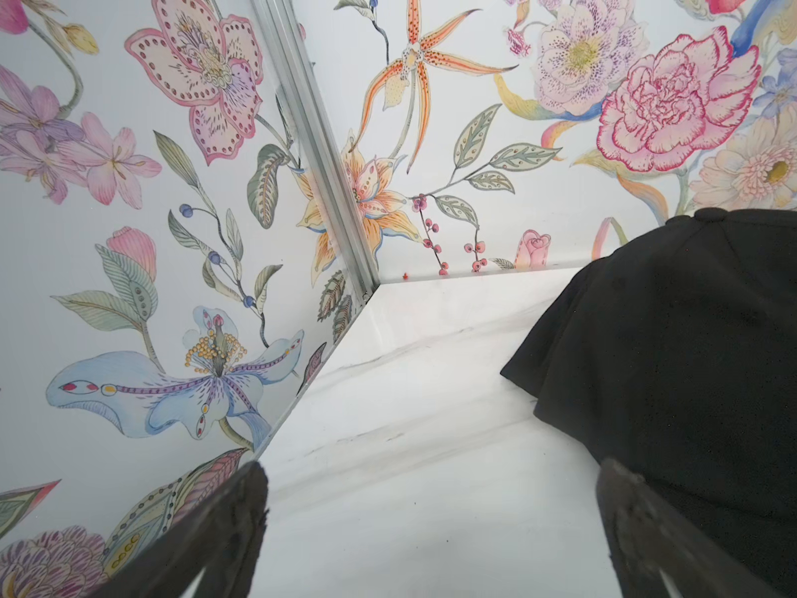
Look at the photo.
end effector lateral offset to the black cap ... Right 14 cm.
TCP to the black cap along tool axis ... 7 cm.
